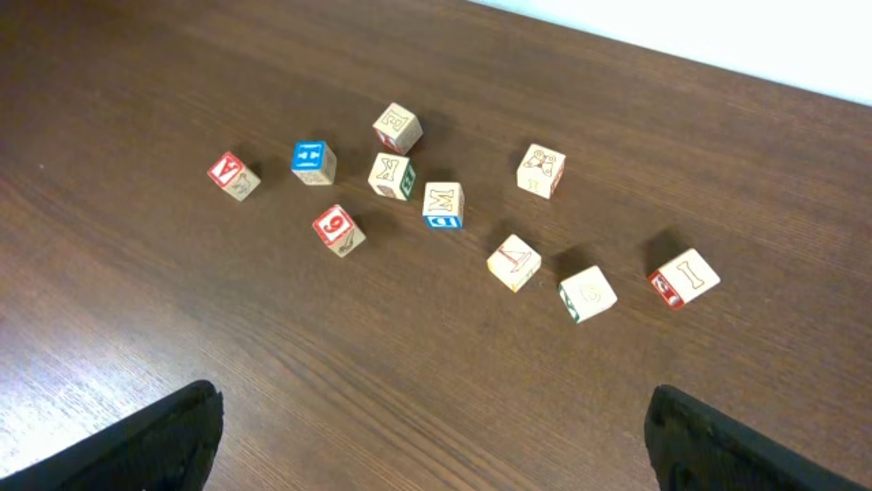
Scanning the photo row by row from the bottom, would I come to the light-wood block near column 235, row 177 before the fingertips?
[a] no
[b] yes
a

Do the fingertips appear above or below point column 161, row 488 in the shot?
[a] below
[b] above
b

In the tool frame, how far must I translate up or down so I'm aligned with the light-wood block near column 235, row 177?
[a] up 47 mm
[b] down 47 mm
b

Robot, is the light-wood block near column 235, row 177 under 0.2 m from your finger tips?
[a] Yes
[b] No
b

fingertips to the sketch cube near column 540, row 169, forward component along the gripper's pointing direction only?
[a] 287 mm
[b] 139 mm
a

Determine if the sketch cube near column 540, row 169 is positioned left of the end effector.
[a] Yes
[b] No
b

